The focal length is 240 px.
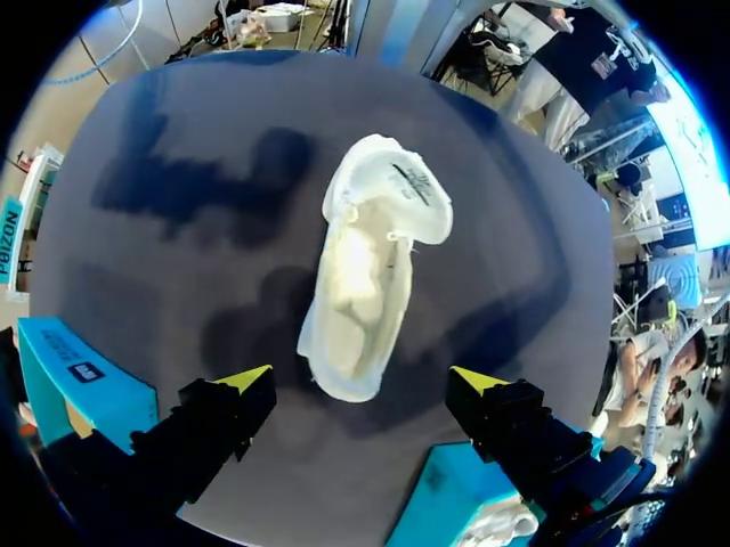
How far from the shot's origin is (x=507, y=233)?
33.5 centimetres

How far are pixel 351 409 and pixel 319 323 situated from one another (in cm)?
16.4

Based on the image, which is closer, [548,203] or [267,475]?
[267,475]

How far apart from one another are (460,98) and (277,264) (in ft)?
1.516

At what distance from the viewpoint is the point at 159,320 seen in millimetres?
232

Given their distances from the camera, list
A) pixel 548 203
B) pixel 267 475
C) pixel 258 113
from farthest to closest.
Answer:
pixel 548 203
pixel 258 113
pixel 267 475

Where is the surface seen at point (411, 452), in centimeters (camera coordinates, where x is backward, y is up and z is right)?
(-27.5, -24.9, 6.9)

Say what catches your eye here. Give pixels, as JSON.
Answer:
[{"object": "white sneaker", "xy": [376, 275]}]

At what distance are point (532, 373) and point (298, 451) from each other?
0.395 meters

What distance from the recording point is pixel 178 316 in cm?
23.9

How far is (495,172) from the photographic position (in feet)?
1.130

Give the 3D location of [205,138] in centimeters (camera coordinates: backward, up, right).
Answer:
(-26.1, 21.4, -23.8)

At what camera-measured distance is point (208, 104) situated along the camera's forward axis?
26.3cm

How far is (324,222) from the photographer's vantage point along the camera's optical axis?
0.283 m

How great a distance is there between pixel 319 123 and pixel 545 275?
455 mm

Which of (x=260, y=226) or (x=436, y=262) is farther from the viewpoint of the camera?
(x=436, y=262)

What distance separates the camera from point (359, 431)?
0.876 ft

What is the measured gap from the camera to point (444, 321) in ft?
0.985
